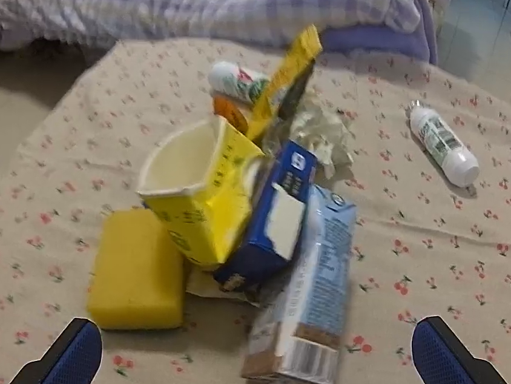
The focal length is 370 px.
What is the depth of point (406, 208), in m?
0.324
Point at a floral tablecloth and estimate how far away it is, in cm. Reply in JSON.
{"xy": [468, 285], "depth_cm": 27.4}
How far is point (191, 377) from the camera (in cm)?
21.7
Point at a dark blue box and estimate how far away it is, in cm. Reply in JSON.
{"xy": [273, 213], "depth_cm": 21.1}
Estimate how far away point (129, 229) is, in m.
0.253
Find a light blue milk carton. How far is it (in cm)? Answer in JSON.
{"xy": [310, 296], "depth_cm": 19.2}
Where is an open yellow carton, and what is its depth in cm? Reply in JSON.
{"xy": [201, 188], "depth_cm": 19.4}
